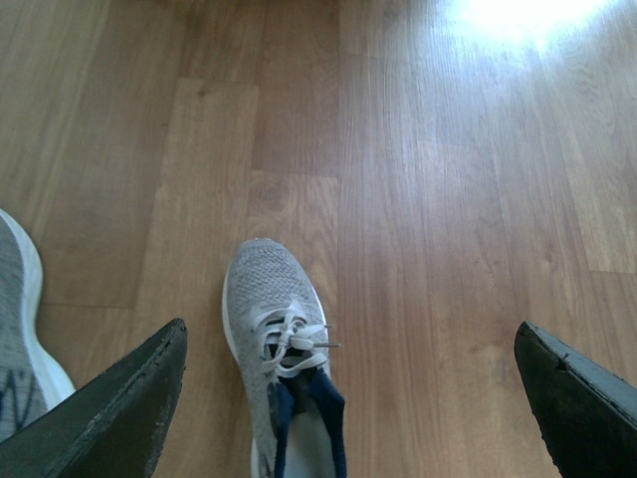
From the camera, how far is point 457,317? I'd estimate 448 mm.
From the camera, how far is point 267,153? I'd estimate 485 mm.
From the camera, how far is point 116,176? I'd estimate 443 mm.
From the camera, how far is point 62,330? I'd estimate 378 mm.
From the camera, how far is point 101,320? I'd estimate 388 mm.
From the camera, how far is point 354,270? I'd estimate 451 mm.
